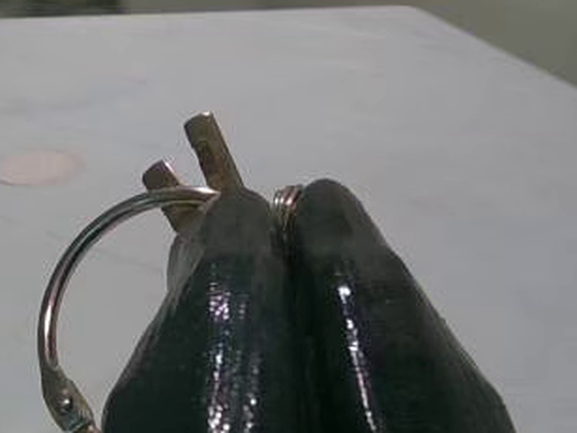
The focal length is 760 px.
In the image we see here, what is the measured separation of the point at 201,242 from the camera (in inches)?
3.11

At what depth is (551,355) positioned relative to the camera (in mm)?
288

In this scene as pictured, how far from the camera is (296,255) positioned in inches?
3.20

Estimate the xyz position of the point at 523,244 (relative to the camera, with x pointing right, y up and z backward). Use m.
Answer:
(0.105, -0.012, -0.363)

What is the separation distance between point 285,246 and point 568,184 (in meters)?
0.373

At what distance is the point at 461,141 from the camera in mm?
474

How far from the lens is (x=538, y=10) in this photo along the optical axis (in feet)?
2.731

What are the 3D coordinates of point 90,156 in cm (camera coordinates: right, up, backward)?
(-11.3, 3.4, -42.8)

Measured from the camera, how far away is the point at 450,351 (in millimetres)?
69

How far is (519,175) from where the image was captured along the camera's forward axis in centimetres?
43.4

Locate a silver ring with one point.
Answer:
[70, 297]

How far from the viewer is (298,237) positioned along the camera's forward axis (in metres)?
0.084
